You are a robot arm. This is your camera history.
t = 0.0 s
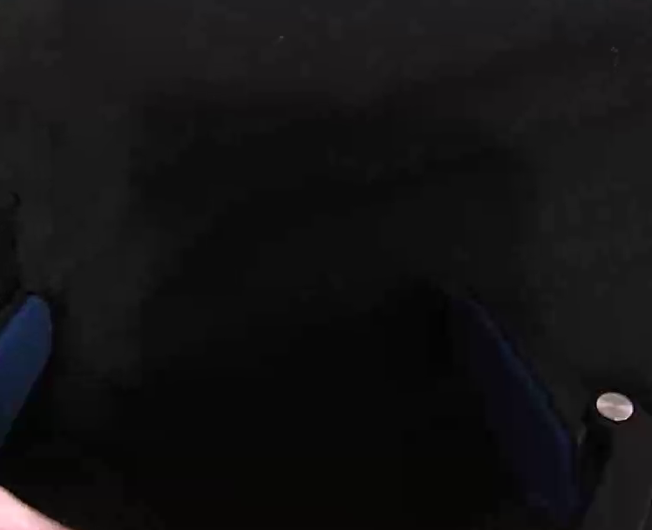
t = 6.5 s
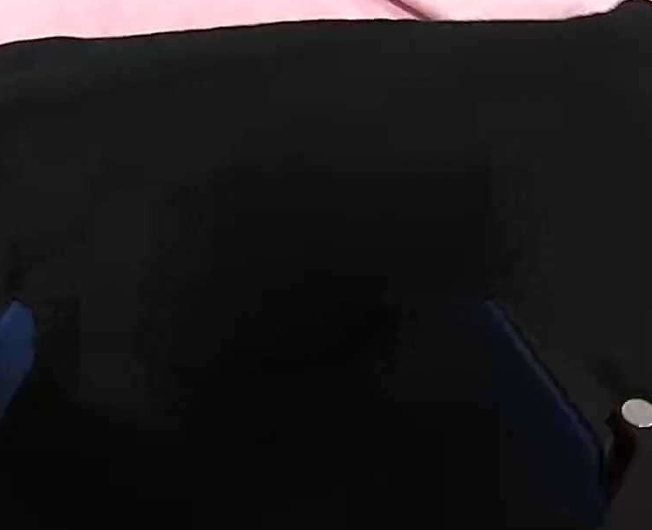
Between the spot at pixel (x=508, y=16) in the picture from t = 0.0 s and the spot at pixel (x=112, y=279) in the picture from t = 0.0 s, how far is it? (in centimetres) Around 13.5 centimetres, point to point.
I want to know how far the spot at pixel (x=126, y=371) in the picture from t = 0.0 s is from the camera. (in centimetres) 12.2 centimetres from the camera.
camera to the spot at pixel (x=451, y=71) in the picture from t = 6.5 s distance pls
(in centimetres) Roughly 16.5 centimetres.
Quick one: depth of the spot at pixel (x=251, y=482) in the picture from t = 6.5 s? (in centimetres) About 12.4 centimetres from the camera.
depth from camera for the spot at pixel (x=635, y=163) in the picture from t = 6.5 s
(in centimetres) That's 15.8 centimetres.
